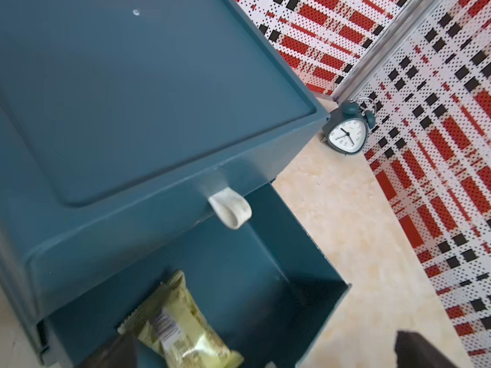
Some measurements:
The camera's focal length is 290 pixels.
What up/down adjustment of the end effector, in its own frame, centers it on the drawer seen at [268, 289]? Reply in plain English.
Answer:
The TCP, moving up or down in the end effector's frame to center on the drawer seen at [268, 289], needs to go 0.125 m down.
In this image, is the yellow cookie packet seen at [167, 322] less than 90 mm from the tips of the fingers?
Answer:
No.
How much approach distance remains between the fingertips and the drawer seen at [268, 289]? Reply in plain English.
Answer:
The forward offset of the drawer seen at [268, 289] from the gripper's fingertips along the gripper's pointing direction is 0.146 m.
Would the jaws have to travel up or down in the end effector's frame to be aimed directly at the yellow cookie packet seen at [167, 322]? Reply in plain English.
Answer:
To aim directly at the yellow cookie packet seen at [167, 322], the end effector must shift, in its own frame, down.
